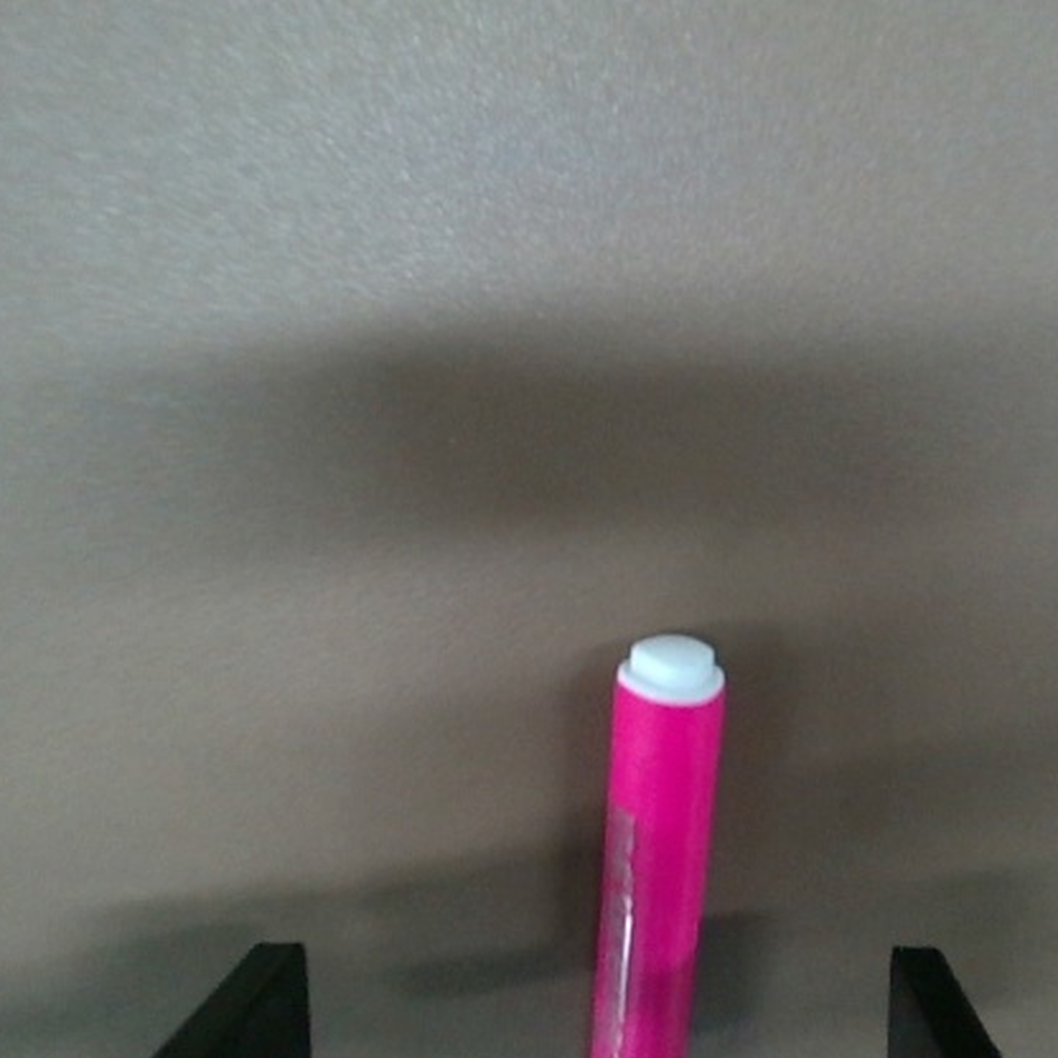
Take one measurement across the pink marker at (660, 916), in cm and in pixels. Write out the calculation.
Actual size ≈ 1.6 cm
Opposite edges: (600, 912), (701, 920)
Apparent size = sqrt((701 - 600)^2 + (920 - 912)^2) = 101 px
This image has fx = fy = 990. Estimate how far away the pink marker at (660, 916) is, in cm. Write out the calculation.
Depth = focal length * actual size / apparent size = 990 * 1.6 / 101 = 15.7 cm
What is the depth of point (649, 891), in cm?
14.6
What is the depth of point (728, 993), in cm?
16.9
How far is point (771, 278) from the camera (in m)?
0.13
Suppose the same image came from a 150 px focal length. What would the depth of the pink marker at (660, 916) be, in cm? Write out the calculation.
Depth = focal length * actual size / apparent size = 150 * 1.6 / 101 = 2.4 cm
